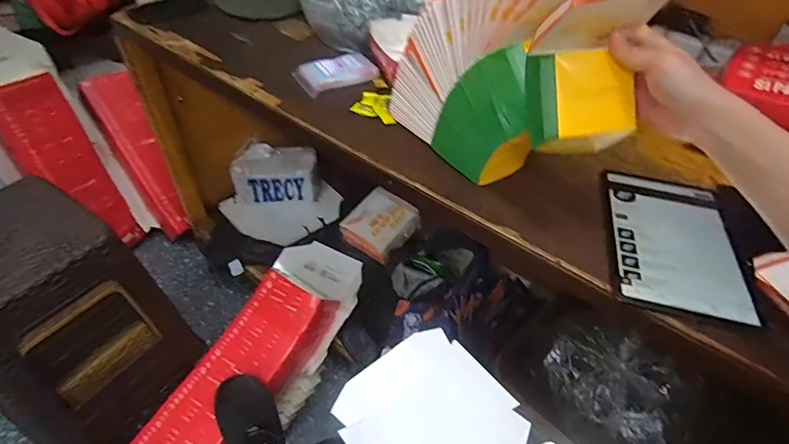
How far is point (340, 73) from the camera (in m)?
0.827
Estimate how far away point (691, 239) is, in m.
0.576
